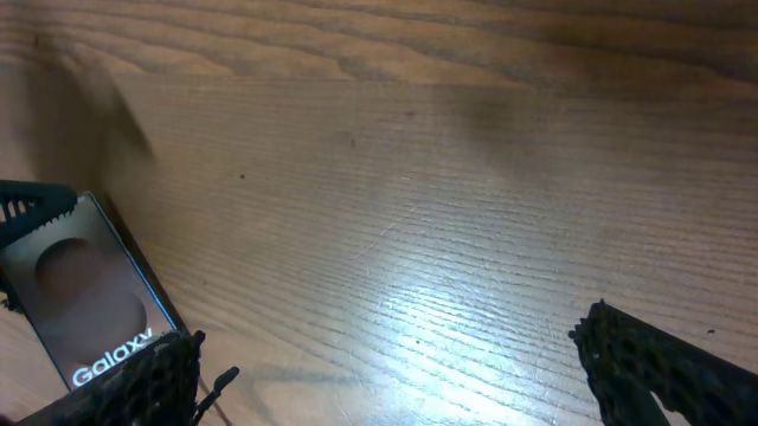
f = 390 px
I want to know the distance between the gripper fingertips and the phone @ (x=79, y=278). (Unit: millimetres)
316 millimeters
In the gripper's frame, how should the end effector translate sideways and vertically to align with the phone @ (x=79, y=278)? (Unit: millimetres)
left: 237 millimeters, then down: 104 millimeters
